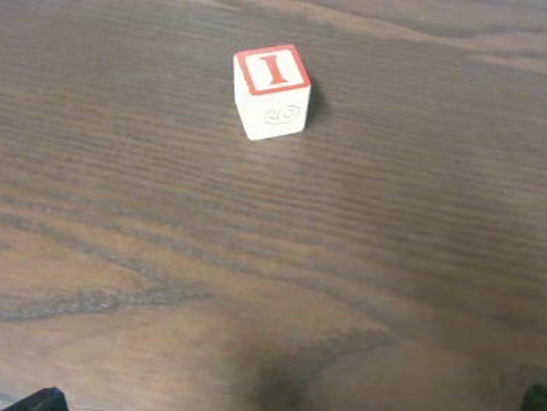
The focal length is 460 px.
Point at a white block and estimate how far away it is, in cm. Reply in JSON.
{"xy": [270, 76], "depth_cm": 21.1}
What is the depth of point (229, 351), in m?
0.184
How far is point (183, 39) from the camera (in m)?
0.260
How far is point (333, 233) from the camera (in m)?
0.211
